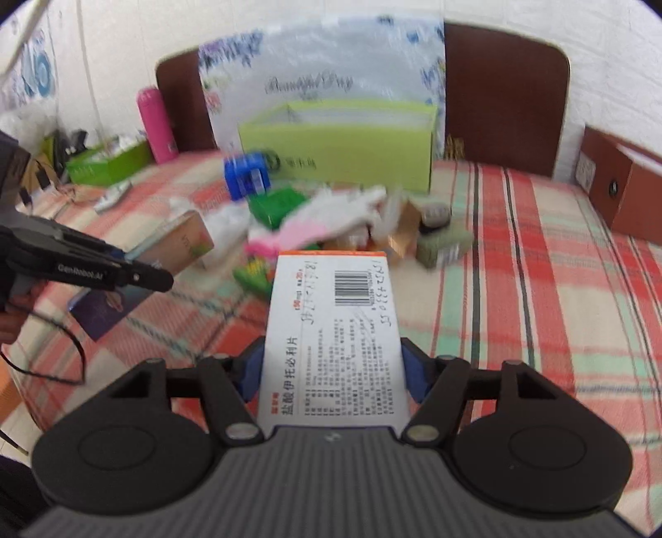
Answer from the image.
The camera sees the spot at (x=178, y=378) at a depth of 8.0 centimetres.
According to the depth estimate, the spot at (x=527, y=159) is 42.7 centimetres from the camera.
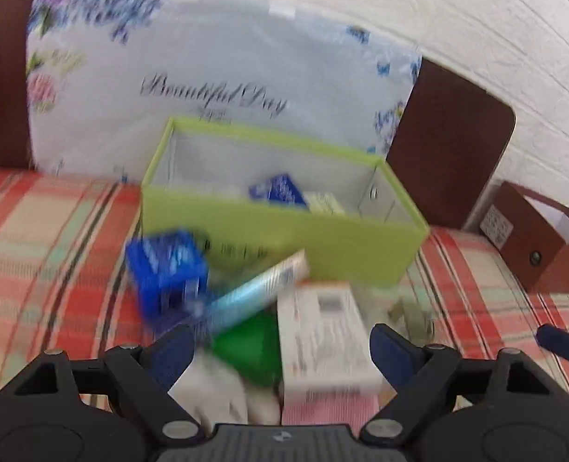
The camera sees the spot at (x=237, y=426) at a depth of 5.9 centimetres.
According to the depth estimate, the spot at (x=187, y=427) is 5.9 centimetres from the camera.
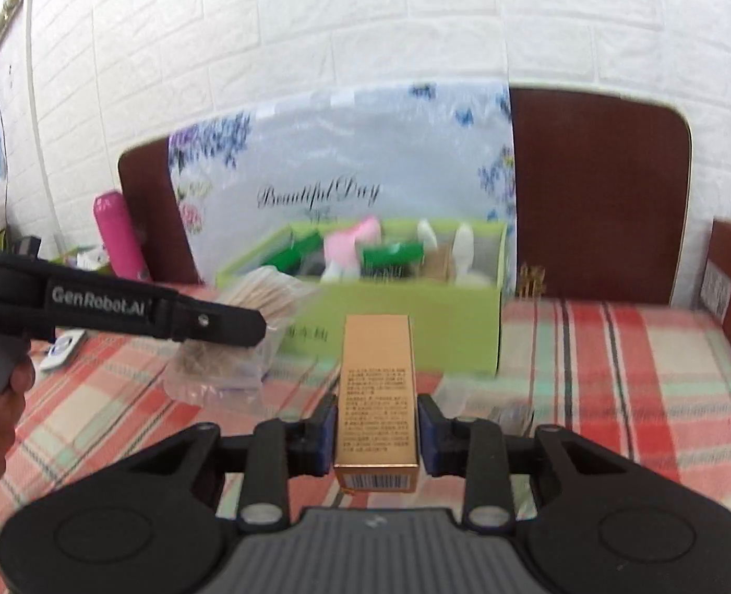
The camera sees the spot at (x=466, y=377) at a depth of 32.9 centimetres.
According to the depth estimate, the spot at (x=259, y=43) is 42.3 centimetres from the camera.
